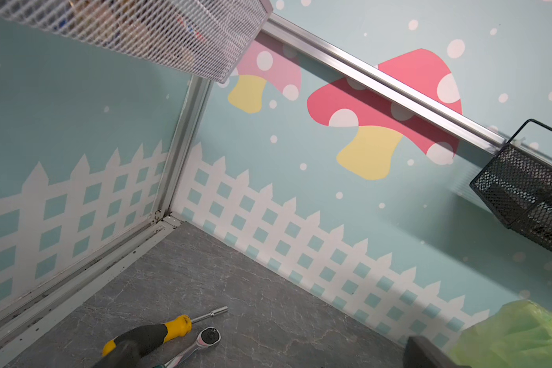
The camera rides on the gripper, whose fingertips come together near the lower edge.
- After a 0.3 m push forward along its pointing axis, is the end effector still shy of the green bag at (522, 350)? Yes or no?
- No
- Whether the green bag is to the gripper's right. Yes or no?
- Yes
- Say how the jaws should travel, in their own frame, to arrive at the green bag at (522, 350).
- Right by 0.250 m / down by 0.145 m / forward by 0.109 m
